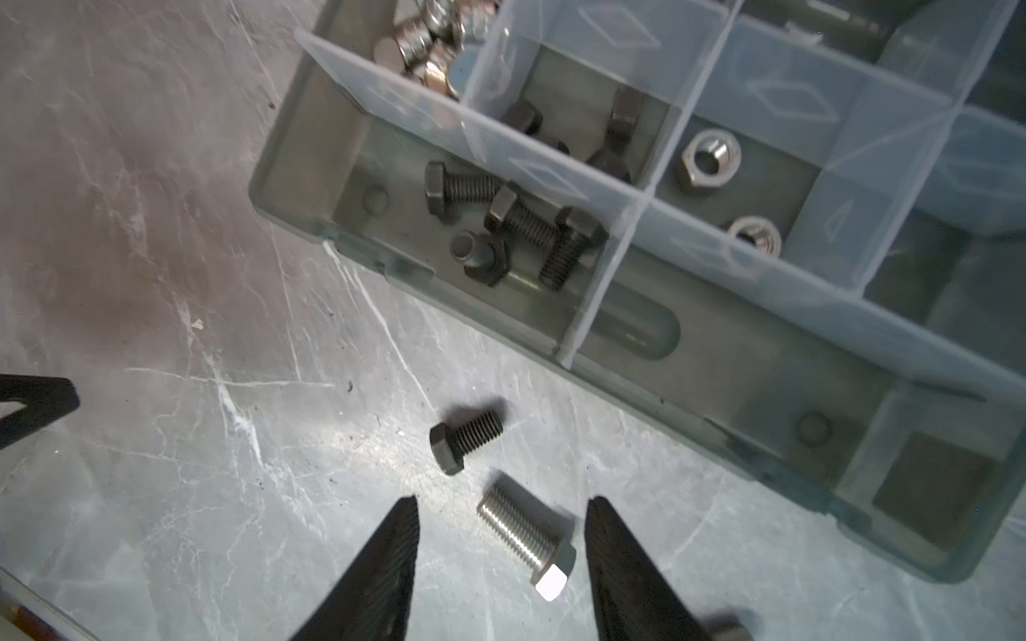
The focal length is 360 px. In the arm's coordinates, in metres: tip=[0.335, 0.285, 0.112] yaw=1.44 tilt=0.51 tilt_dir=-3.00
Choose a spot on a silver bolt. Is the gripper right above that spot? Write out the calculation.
Silver bolt: pixel (546, 553)
Where the gripper would land: (524, 418)
Offset right in the image: about 0.012 m
Offset up in the image: about -0.055 m
Image right, in the arm's axes = (cos(yaw), sin(yaw)) = (cos(1.44), sin(1.44)) = (0.130, 0.991)
Image up, in the arm's axes = (-sin(yaw), cos(yaw)) = (-0.991, 0.130)
Move = offset right * image right + offset up * image up = 0.012 * (0.130, 0.991) + (-0.055) * (-0.991, 0.130) = (0.056, 0.005) m
Target = tip + move = (0.335, 0.285) + (0.056, 0.005) = (0.391, 0.290) m
Distance to move = sqrt(0.056^2 + 0.005^2) = 0.056 m
Lined up (within 0.02 m)? 0.056 >= 0.02, so no
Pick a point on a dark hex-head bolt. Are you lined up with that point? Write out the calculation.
Dark hex-head bolt: pixel (582, 232)
Where the gripper would land: (524, 418)
Offset right in the image: about 0.028 m
Offset up in the image: about 0.083 m
Image right, in the arm's axes = (cos(yaw), sin(yaw)) = (cos(1.44), sin(1.44)) = (0.130, 0.991)
Image up, in the arm's axes = (-sin(yaw), cos(yaw)) = (-0.991, 0.130)
Move = offset right * image right + offset up * image up = 0.028 * (0.130, 0.991) + 0.083 * (-0.991, 0.130) = (-0.079, 0.039) m
Target = tip + move = (0.335, 0.285) + (-0.079, 0.039) = (0.256, 0.324) m
Distance to move = sqrt((-0.079)^2 + 0.039^2) = 0.088 m
Lined up (within 0.02 m)? 0.088 >= 0.02, so no
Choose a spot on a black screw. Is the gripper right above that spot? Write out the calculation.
Black screw: pixel (447, 188)
Where the gripper would land: (524, 418)
Offset right in the image: about -0.034 m
Offset up in the image: about 0.105 m
Image right, in the arm's axes = (cos(yaw), sin(yaw)) = (cos(1.44), sin(1.44)) = (0.130, 0.991)
Image up, in the arm's axes = (-sin(yaw), cos(yaw)) = (-0.991, 0.130)
Move = offset right * image right + offset up * image up = -0.034 * (0.130, 0.991) + 0.105 * (-0.991, 0.130) = (-0.108, -0.020) m
Target = tip + move = (0.335, 0.285) + (-0.108, -0.020) = (0.227, 0.265) m
Distance to move = sqrt((-0.108)^2 + (-0.020)^2) = 0.110 m
Lined up (within 0.02 m)? 0.110 >= 0.02, so no
